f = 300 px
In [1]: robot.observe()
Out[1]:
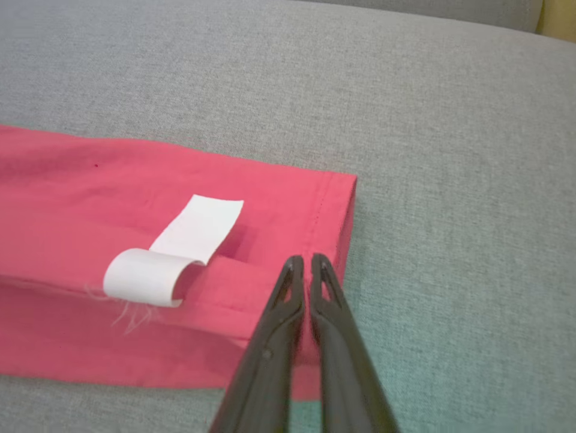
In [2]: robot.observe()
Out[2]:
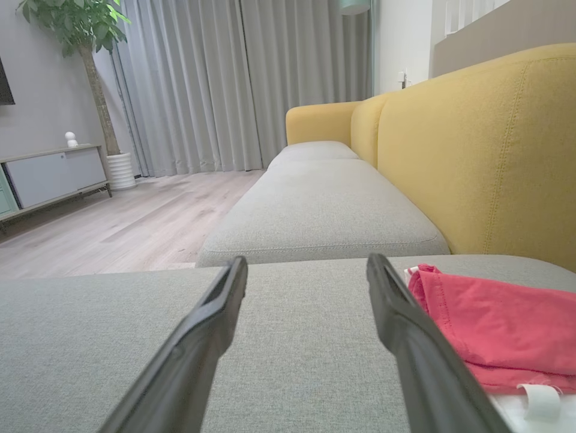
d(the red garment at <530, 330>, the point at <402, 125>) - 949 mm
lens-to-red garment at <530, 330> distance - 225 mm
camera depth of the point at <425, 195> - 787 mm
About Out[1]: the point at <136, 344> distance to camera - 137 mm
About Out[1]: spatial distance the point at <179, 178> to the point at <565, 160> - 233 mm
